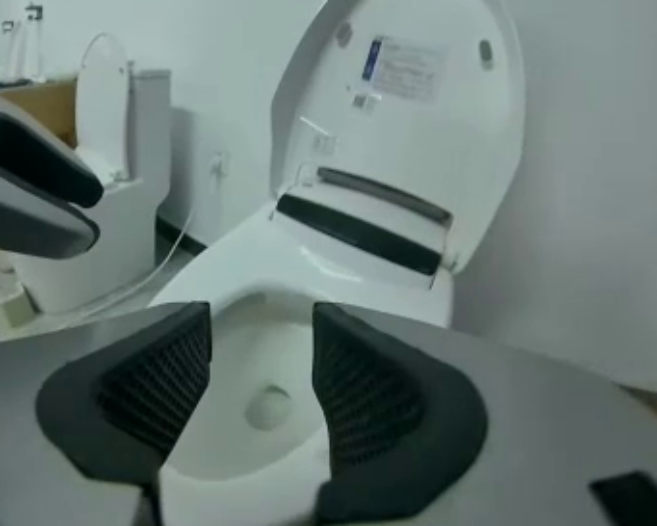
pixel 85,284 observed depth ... 0.72m
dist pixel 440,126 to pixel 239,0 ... 0.60m
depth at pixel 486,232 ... 0.45m
